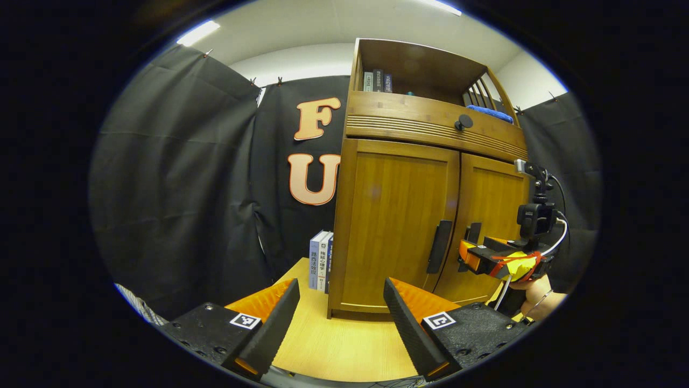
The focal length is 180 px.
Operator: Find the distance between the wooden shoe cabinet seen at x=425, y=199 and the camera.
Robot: 35.4 centimetres
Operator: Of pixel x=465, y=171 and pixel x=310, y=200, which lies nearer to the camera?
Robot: pixel x=465, y=171
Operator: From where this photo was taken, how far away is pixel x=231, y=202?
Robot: 85.1 centimetres
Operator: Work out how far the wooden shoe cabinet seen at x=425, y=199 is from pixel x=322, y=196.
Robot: 66.9 centimetres
